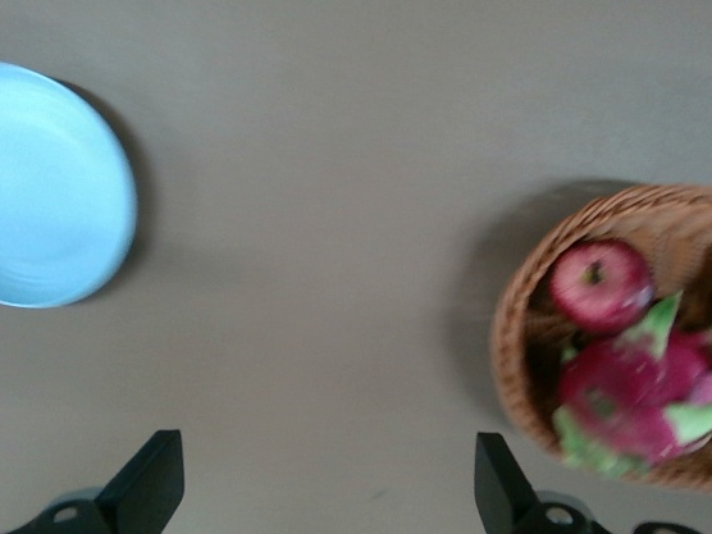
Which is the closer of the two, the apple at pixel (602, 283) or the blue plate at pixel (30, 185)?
the apple
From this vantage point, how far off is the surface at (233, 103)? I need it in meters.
approximately 0.408 meters
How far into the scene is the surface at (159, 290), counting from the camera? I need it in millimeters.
approximately 446 millimeters
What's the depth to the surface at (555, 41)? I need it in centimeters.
approximately 39.3 centimeters
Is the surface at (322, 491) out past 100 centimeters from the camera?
no
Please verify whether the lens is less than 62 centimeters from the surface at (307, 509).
yes
